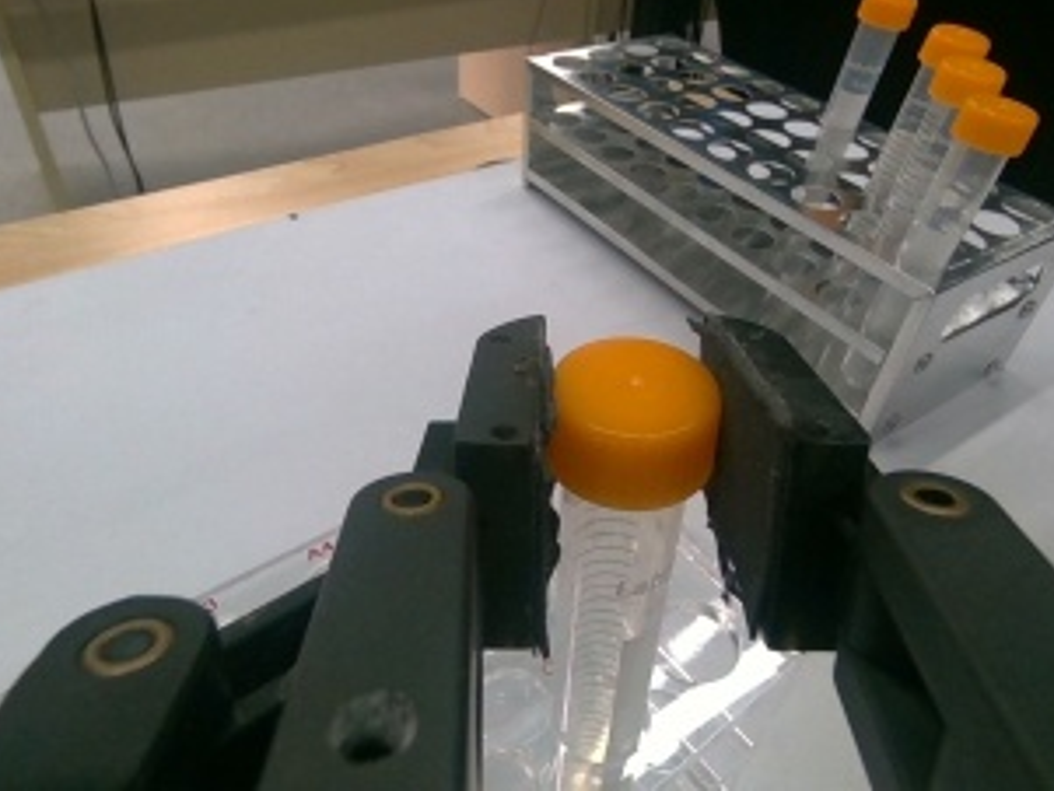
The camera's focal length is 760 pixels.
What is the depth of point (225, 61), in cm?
141.5
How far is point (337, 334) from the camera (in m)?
0.323
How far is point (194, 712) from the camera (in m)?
0.056
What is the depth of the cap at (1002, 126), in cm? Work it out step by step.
Real size ~ 1.9 cm
Edge pixels: (961, 113), (1027, 135)
Size in the image = sqrt((1027 - 961)**2 + (135 - 113)**2) = 70 px
Distance = focal length * real size / size in the image = 760 * 1.9 / 70 = 20.6 cm
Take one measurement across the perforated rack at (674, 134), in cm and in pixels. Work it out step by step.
Real size ~ 25.4 cm
Edge pixels: (529, 123), (1013, 343)
Size in the image = sqrt((1013 - 529)**2 + (343 - 123)**2) = 532 px
